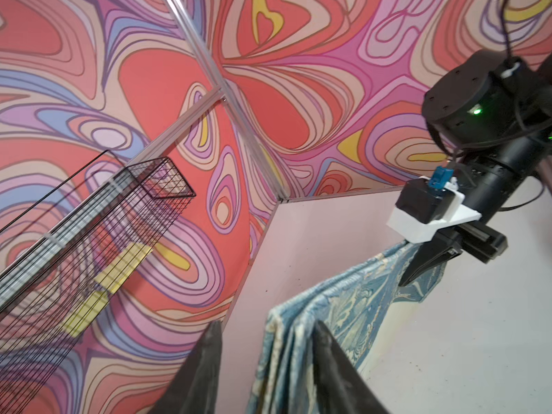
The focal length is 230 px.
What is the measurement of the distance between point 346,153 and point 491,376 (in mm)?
574

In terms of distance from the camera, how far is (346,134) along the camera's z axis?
720 millimetres

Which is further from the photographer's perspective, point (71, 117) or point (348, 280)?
point (71, 117)

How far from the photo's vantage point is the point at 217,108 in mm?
759

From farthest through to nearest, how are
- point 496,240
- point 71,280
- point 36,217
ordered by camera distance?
point 71,280
point 36,217
point 496,240

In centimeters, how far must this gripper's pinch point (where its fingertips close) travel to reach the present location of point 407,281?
25.9

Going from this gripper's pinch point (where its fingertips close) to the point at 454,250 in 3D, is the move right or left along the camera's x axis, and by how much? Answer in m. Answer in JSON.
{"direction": "right", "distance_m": 0.208}

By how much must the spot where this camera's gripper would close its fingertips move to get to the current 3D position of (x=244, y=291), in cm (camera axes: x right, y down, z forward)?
(-9.3, 19.4, 62.0)

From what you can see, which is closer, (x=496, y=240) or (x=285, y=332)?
(x=285, y=332)

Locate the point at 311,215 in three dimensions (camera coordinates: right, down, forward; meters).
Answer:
(0.121, 0.026, 0.810)

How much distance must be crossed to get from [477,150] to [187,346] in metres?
0.699

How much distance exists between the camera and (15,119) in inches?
14.85

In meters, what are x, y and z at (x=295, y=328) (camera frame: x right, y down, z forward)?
(0.007, 0.041, 0.084)

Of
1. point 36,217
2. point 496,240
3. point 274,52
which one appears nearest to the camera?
point 496,240

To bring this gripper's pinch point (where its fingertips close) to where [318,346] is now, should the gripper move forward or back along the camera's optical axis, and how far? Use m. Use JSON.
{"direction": "back", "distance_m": 0.019}

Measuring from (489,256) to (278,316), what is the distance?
0.284 meters

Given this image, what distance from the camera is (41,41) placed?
16.11 inches

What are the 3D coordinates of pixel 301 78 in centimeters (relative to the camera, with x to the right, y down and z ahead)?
(6.9, -34.1, 65.4)

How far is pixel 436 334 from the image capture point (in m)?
0.439

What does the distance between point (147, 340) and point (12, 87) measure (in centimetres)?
53.4

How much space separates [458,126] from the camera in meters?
0.243

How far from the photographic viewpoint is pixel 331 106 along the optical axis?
0.676 metres

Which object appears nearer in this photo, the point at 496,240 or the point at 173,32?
the point at 496,240

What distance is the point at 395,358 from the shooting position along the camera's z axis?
440 mm

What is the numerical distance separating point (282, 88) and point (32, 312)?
0.734 meters

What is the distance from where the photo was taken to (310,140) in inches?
30.75

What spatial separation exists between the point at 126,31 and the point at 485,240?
77.4cm
